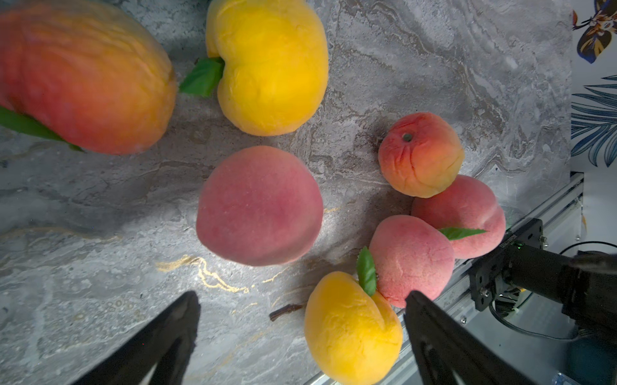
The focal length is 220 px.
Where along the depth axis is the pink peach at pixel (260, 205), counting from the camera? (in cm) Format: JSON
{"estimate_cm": 11.1}
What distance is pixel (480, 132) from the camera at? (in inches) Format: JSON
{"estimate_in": 11.8}
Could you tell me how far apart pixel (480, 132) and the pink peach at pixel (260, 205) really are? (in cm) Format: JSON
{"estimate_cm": 33.7}
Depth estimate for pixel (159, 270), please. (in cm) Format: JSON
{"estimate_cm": 15.8}
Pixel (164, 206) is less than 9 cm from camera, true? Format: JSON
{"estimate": false}
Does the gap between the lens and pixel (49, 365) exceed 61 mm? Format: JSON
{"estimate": true}
